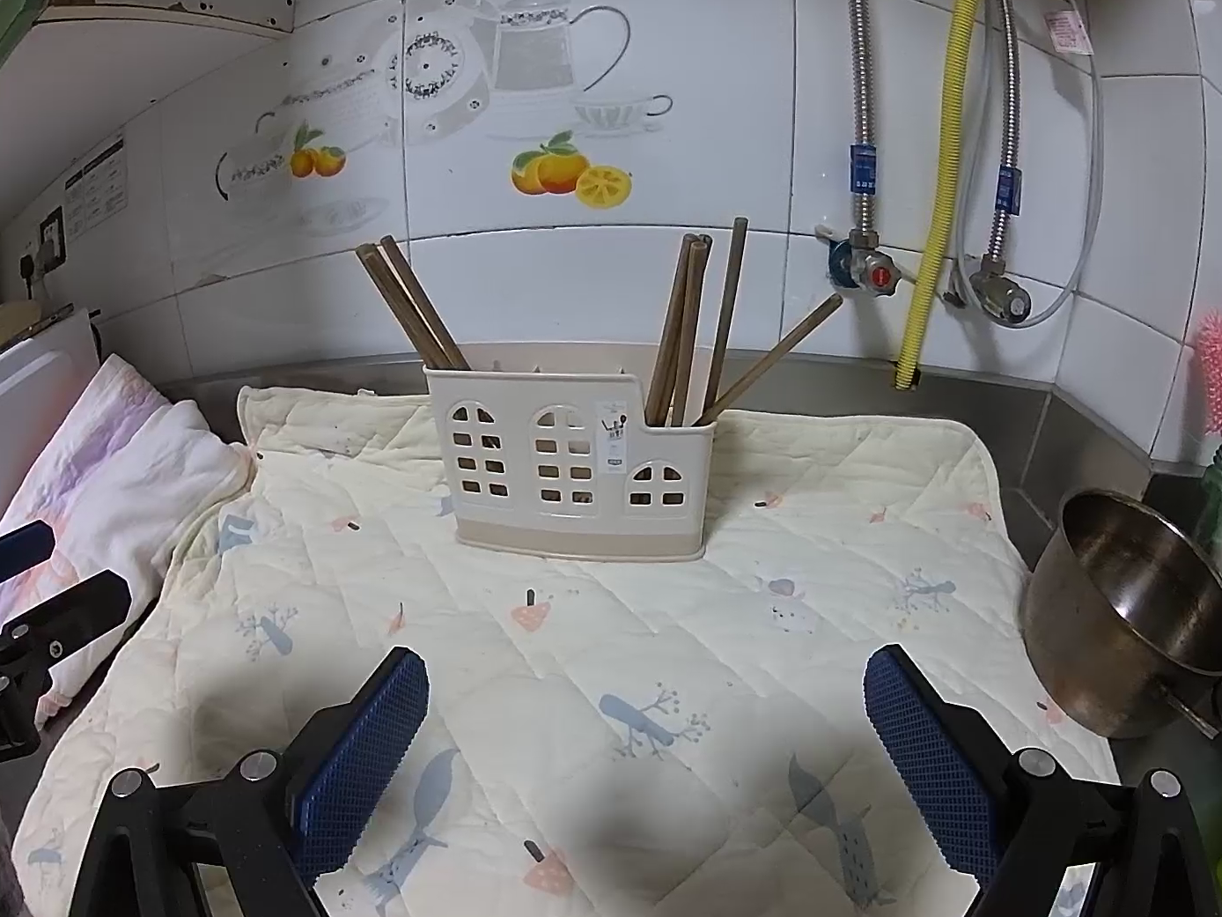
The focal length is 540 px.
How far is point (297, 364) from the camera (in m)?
0.471
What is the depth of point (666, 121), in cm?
36.0
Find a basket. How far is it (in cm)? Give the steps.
Location: (553, 462)
Edge pixels: (445, 464), (709, 468)
Span in pixels = √((709 − 445)² + (468 − 464)²) = 264 px
Real span ≈ 18.8 cm
Distance from the camera = focal length × real span ÷ span in pixels = 540 × 18.8 ÷ 264 = 38.5 cm
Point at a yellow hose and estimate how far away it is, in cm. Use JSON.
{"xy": [915, 351], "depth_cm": 44.0}
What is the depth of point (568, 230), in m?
0.414
